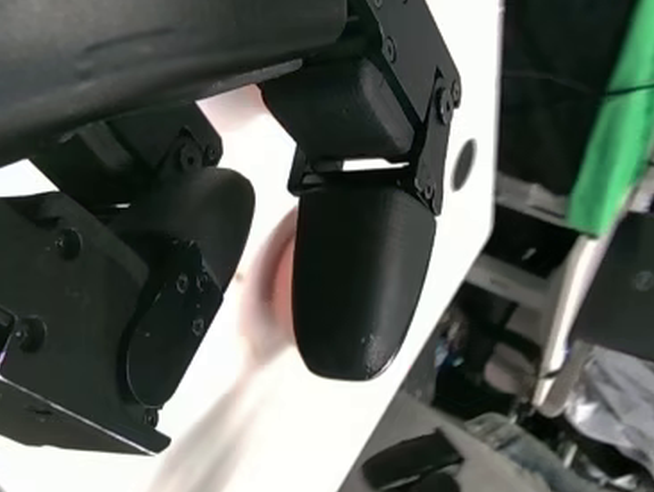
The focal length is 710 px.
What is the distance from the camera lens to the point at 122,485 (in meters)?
0.416

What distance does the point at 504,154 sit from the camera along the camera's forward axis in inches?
46.71

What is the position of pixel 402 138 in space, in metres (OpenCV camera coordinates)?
(0.014, -0.019, 0.127)

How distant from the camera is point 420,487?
15.60 inches

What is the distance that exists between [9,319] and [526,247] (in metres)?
1.482

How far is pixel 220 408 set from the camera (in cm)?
48.8

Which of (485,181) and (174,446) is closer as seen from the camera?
(174,446)

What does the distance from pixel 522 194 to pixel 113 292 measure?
119.4cm

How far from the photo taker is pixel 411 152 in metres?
0.129

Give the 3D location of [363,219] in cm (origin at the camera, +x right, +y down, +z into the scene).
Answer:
(0.7, -0.5, 12.8)

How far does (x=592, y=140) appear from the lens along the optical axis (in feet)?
3.544

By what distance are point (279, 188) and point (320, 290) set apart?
0.324m

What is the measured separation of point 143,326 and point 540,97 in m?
1.061

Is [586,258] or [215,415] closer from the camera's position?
[215,415]

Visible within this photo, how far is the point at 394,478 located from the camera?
39.7cm

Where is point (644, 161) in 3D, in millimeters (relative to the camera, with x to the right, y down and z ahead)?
(590, -157, 1285)

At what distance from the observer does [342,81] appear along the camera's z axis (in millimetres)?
115

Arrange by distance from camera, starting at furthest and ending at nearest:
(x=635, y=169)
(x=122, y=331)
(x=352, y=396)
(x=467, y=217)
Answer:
(x=635, y=169)
(x=467, y=217)
(x=352, y=396)
(x=122, y=331)

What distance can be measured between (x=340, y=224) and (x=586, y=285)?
1492 mm

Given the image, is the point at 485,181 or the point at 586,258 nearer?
the point at 485,181

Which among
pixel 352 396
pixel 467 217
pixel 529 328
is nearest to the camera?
pixel 352 396

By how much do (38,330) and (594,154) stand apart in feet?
3.664

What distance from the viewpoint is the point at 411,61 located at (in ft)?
0.403
